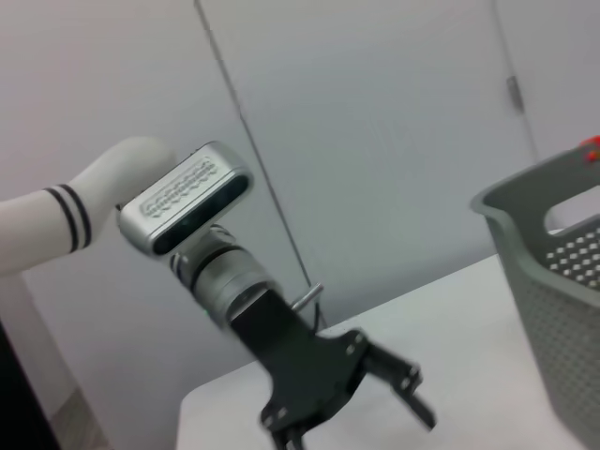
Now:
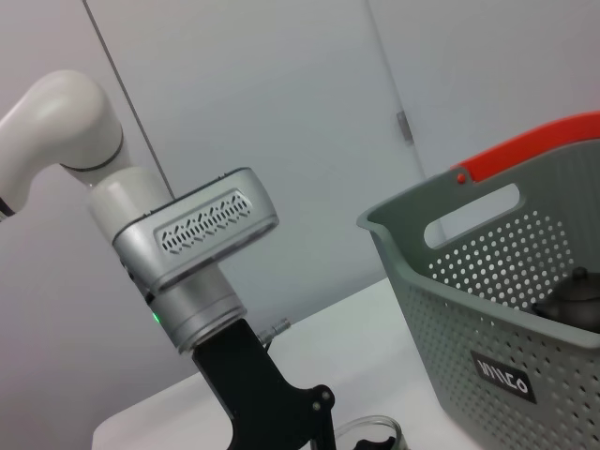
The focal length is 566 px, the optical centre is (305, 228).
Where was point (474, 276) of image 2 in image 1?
[598, 267]
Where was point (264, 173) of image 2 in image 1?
[357, 144]
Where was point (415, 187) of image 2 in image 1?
[538, 166]
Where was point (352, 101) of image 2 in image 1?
[456, 65]
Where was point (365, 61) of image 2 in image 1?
[473, 20]
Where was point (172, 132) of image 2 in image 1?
[264, 99]
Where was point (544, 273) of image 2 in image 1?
out of view
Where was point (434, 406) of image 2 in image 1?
[545, 409]
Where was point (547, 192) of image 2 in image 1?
out of view
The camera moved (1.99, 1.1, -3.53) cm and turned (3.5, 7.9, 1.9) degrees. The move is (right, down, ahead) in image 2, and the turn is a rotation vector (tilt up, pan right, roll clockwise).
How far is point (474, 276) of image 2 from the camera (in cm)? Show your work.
Same point in image 1: (598, 267)
Lens distortion: small
With the camera's turn undone = (598, 267) rotated by (-3.5, -7.9, -1.9) degrees = (508, 291)
Shift in x = 508 - 474 = 34 px
Pixels from centre = 508 - 305 = 203 px
Depth = (focal length * move right - pixels from centre * move ahead) / shift = (566 * 1.99 - 203 * (-3.53)) / 34 = (1126.34 - (-716.59)) / 34 = 1842.93 / 34 = 54.2 cm
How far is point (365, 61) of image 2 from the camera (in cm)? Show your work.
Same point in image 1: (473, 20)
Lens distortion: small
With the camera's turn undone = (473, 20) rotated by (-3.5, -7.9, -1.9) degrees = (382, 60)
Shift in x = 382 - 365 = 17 px
Pixels from centre = 382 - 305 = 77 px
Depth = (focal length * move right - pixels from centre * move ahead) / shift = (566 * 1.99 - 77 * (-3.53)) / 17 = (1126.34 - (-271.81)) / 17 = 1398.15 / 17 = 82.2 cm
